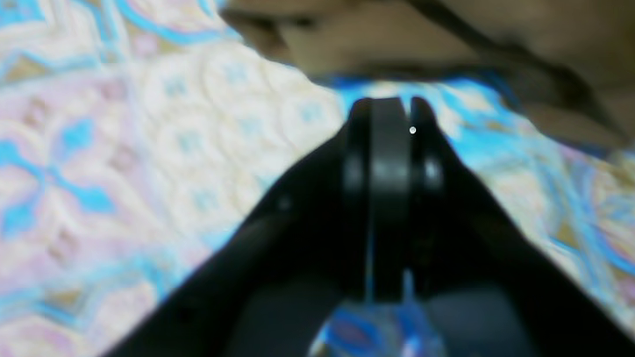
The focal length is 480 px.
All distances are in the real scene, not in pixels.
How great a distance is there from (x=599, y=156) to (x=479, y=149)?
5.9cm

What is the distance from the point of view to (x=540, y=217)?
0.211 meters

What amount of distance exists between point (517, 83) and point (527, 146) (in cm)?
3.1

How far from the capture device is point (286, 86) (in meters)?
0.230

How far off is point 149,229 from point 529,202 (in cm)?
17.1

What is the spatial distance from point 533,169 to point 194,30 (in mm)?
175

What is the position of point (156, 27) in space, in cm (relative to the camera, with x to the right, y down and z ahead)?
(-7.5, -7.2, 23.8)

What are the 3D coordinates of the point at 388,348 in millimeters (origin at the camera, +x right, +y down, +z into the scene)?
(31, 74, 208)

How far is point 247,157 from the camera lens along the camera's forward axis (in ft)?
0.739

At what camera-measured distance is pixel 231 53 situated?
0.767ft

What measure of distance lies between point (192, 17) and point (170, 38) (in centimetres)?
1.5

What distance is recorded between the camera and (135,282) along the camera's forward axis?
0.219 metres

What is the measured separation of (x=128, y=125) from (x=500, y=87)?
0.175 meters

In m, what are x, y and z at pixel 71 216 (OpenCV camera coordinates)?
(-0.104, 0.016, 0.226)

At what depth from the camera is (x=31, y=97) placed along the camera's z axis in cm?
23.6

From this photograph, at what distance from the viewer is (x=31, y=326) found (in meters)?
0.217

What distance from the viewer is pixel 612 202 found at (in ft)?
0.685

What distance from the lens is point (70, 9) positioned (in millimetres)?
241
